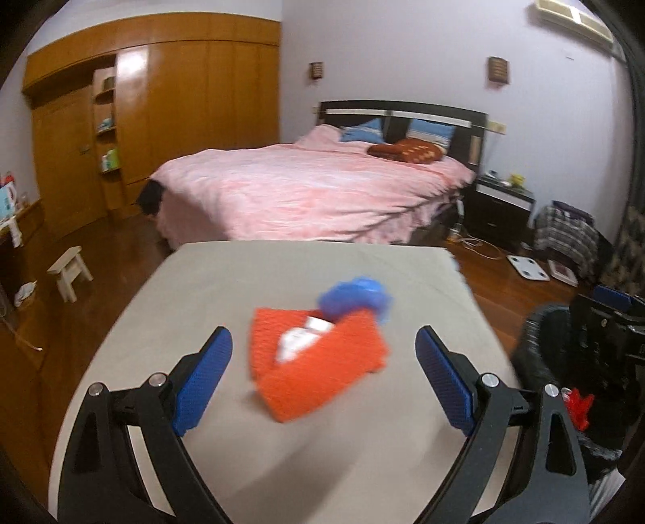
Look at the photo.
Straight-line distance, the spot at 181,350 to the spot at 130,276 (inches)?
59.0 in
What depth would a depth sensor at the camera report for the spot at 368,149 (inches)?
65.5 in
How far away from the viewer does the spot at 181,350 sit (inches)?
10.3 in
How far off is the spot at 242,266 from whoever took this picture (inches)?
16.6 in
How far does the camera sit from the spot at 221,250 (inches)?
18.4 in
